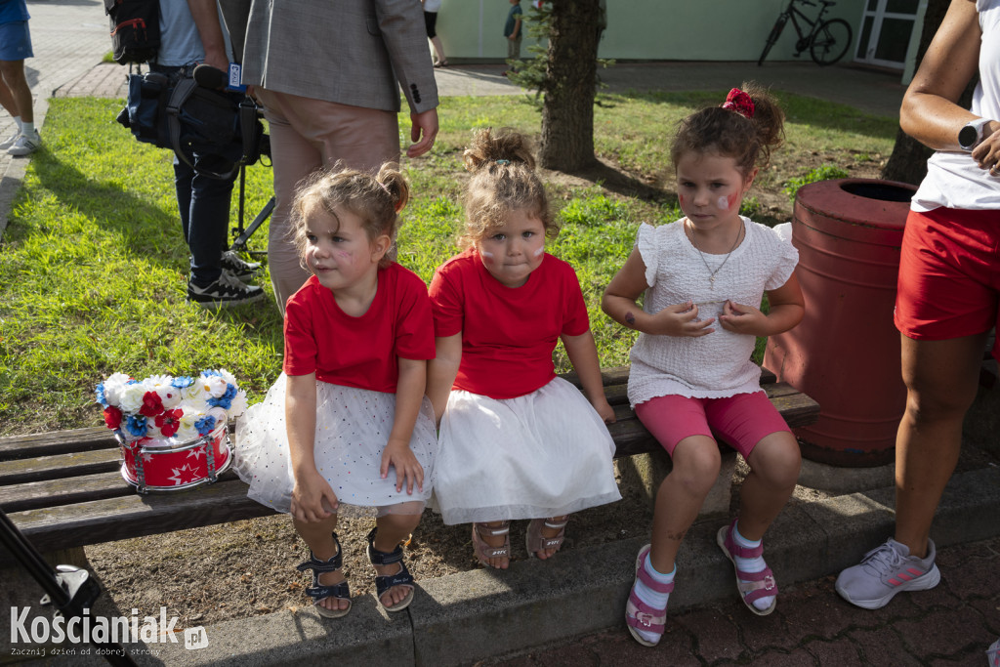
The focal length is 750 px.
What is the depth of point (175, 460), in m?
2.035
